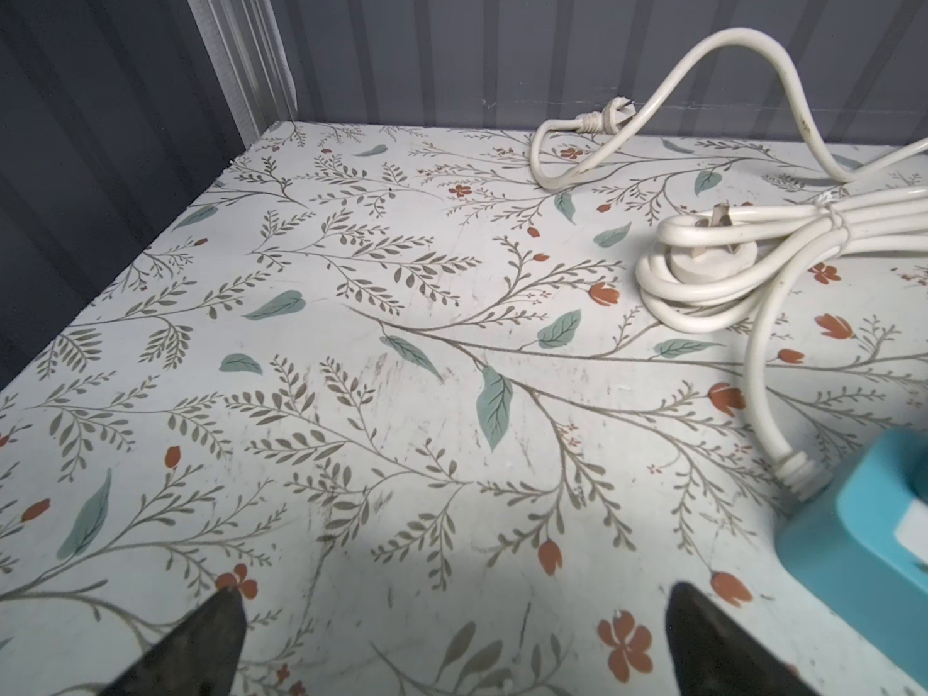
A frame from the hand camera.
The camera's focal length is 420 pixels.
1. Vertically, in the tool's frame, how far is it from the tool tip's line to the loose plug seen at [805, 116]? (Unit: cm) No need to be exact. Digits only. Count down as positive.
-10
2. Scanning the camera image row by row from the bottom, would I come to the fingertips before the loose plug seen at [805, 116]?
yes
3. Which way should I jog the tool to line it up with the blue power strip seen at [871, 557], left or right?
right
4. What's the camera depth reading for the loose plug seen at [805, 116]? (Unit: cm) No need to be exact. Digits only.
23
